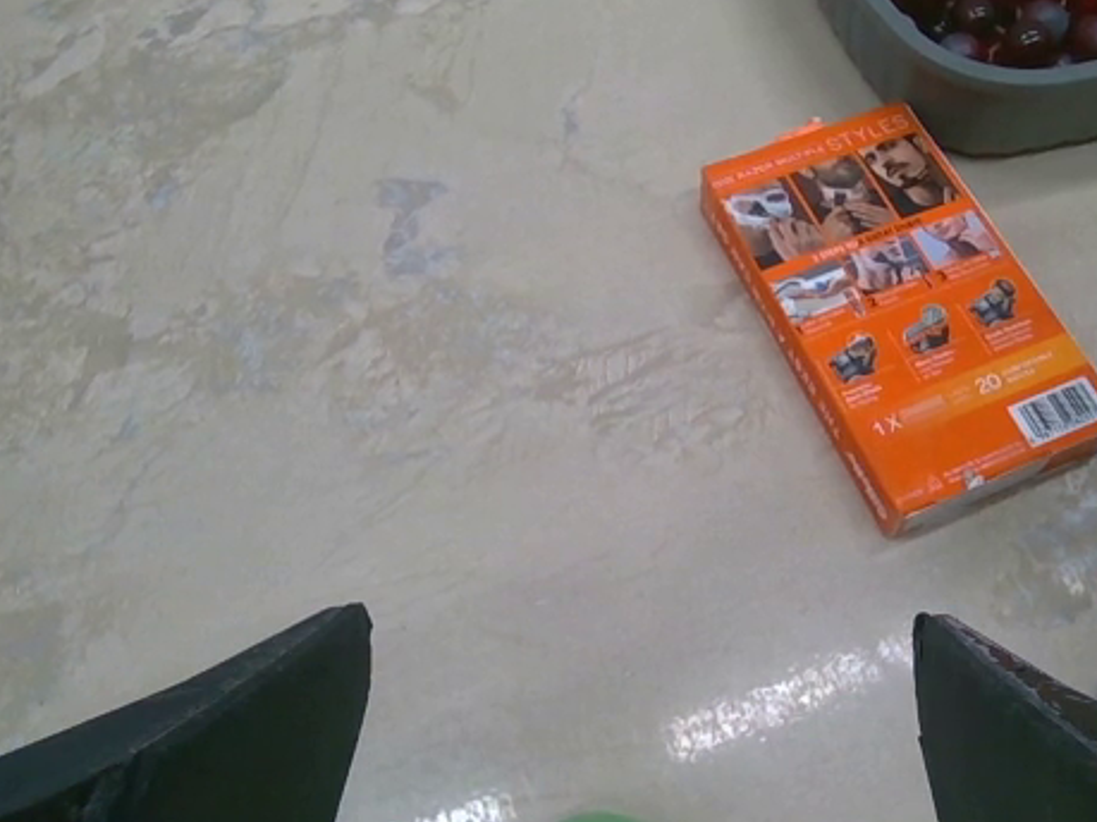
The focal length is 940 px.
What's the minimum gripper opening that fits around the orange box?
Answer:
10.2 centimetres
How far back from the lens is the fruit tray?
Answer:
38.6 centimetres
